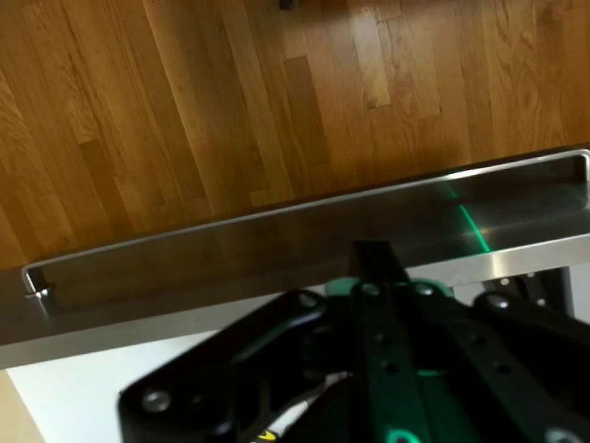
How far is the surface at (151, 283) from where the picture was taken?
354 mm
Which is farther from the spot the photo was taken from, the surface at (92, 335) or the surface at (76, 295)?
the surface at (76, 295)
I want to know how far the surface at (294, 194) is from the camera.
1177 mm
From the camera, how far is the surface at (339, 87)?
1078 mm
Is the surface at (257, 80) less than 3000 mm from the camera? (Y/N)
Y
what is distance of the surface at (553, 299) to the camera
435 mm
